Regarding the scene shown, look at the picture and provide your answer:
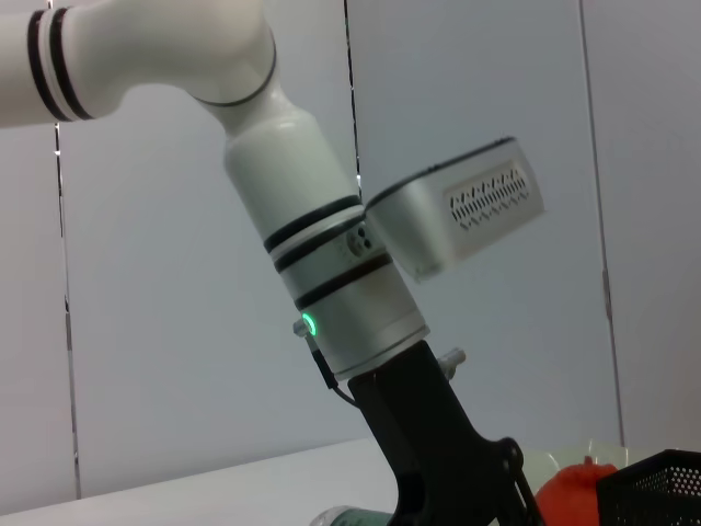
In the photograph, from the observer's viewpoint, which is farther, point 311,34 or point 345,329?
point 311,34

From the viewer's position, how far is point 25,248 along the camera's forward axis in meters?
0.771

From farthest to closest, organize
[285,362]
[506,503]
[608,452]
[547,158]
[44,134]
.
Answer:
[285,362] > [44,134] > [547,158] > [608,452] > [506,503]

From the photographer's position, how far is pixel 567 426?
0.689 metres

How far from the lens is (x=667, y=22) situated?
0.585m

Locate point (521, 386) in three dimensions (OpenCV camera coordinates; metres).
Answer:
(0.181, 0.135, 0.737)

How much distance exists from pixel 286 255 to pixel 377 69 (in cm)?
64.1

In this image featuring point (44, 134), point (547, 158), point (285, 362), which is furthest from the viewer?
point (285, 362)

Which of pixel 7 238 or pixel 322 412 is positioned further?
pixel 322 412

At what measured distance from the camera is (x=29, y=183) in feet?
2.549

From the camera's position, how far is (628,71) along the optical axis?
2.030 ft

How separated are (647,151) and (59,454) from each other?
70.6 centimetres

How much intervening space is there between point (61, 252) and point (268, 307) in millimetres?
264

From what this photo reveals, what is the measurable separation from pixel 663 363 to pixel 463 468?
33.1 centimetres

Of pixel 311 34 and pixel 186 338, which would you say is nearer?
pixel 186 338

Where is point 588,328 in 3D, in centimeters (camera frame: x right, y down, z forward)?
(22.9, 6.3, 66.3)

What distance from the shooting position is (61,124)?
800 millimetres

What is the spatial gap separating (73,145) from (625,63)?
2.029 feet

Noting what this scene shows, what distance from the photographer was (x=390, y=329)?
353 mm

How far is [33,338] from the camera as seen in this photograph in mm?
770

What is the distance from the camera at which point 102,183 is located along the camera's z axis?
0.815 metres

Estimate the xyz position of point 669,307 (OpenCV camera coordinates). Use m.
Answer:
(0.276, 0.038, 0.593)

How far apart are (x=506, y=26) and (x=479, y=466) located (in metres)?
0.544
